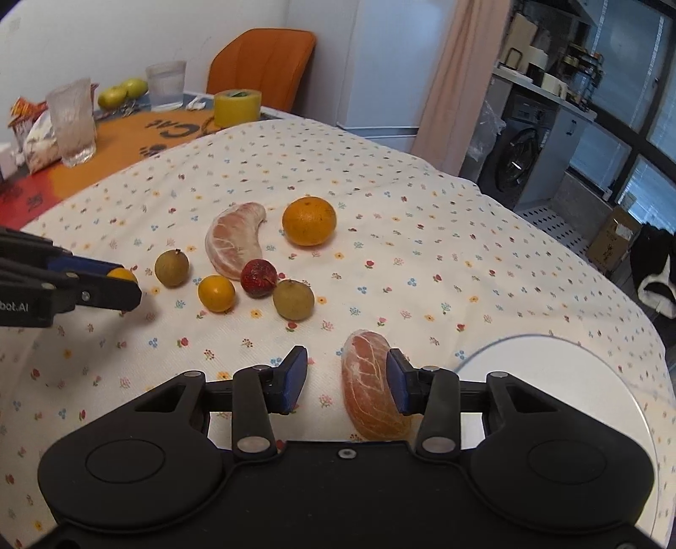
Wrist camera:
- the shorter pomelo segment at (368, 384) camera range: 16.2 centimetres.
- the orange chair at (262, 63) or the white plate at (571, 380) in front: The white plate.
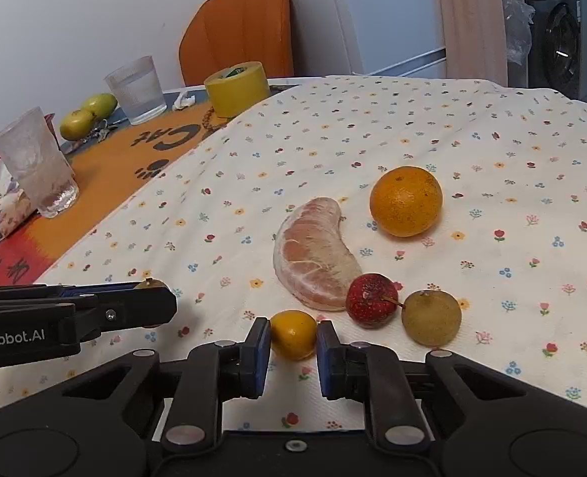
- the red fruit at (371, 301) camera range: 17.1 centimetres.
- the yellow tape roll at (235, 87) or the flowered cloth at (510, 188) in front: The flowered cloth.
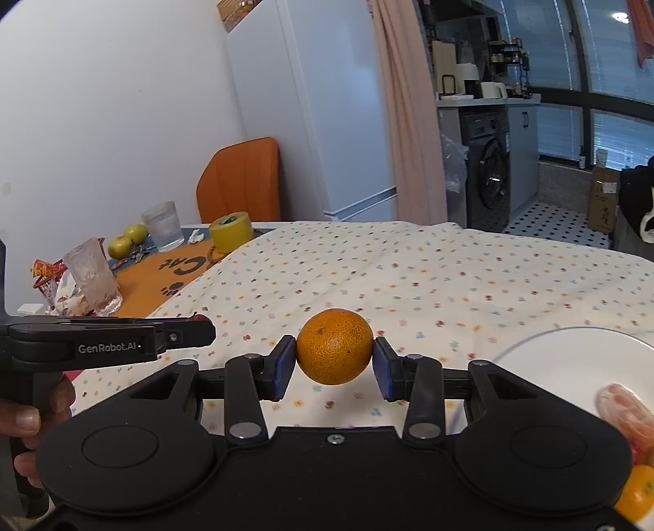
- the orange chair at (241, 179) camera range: 116.2 centimetres.
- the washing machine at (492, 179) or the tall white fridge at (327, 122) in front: The tall white fridge.
